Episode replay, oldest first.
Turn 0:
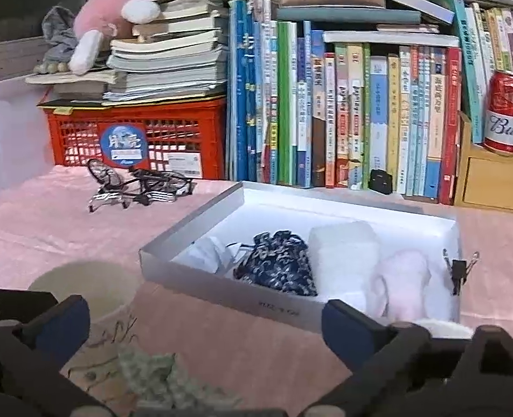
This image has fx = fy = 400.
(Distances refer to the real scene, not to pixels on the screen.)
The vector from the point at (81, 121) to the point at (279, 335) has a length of 579 mm.
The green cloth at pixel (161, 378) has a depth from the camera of 213 mm.
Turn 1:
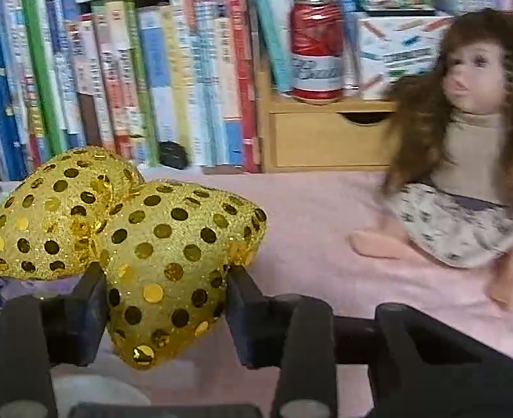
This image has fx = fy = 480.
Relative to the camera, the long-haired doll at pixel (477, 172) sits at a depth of 406 mm.
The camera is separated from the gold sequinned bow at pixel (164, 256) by 135 mm.
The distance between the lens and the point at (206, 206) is 152 mm.
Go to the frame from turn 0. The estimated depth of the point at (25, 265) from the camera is 416 mm.
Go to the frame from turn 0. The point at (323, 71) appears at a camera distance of 574 mm.
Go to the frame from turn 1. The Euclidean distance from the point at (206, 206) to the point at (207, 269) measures 23 mm.
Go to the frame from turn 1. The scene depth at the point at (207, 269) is 138 mm.
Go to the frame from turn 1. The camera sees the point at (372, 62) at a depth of 525 mm.
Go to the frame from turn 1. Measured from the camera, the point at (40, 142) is 591 mm away.
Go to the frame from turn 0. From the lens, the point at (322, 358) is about 294 mm away.
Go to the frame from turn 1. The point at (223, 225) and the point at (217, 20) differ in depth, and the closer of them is the point at (223, 225).
